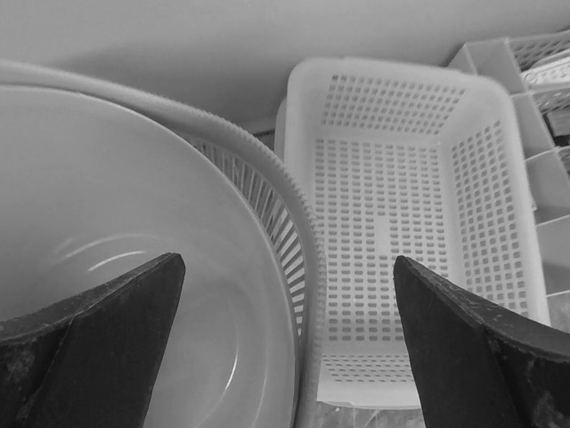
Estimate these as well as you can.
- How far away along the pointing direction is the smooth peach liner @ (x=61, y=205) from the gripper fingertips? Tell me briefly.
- 0.048 m.
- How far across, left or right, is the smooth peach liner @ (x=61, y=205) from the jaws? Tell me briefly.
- For the smooth peach liner @ (x=61, y=205): 0.120 m left.
